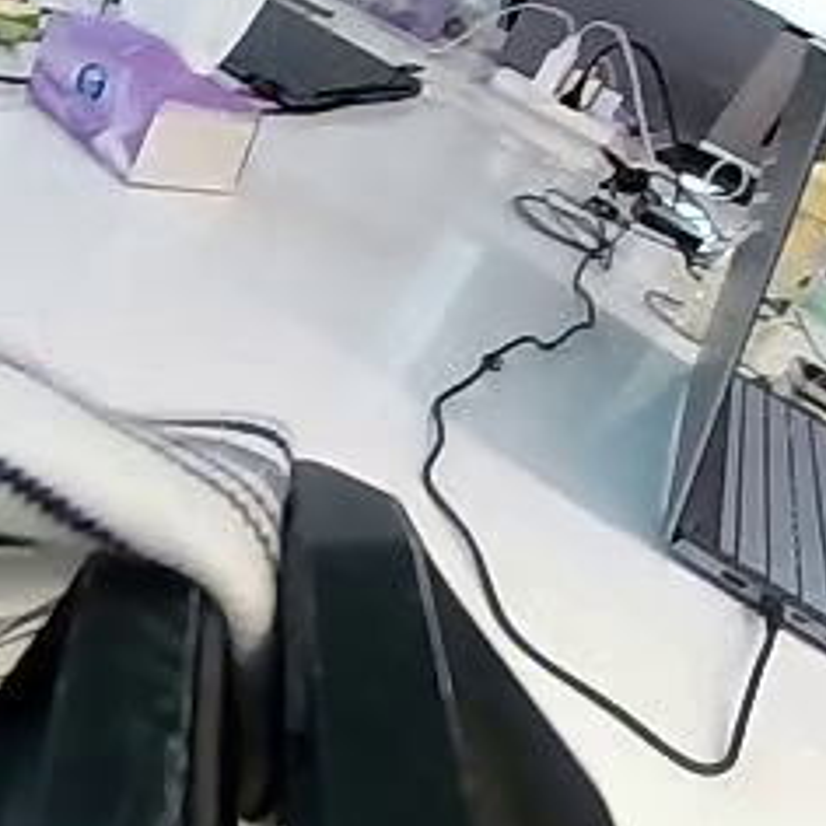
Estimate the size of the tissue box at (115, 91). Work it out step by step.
Real size ≈ 14.1 cm
Edge pixels: (42, 43), (241, 174)
Size in pixels = sqrt((241 - 42)^2 + (174 - 43)^2) = 238 px
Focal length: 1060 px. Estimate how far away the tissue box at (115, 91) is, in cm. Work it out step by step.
Distance from the camera = focal length * real size / size in pixels = 1060 * 14.1 / 238 = 62.8 cm
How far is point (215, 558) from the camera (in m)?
0.071
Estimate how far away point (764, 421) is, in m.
0.722
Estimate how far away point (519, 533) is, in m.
0.493
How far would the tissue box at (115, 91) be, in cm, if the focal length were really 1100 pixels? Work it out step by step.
Distance from the camera = focal length * real size / size in pixels = 1100 * 14.1 / 238 = 65.2 cm
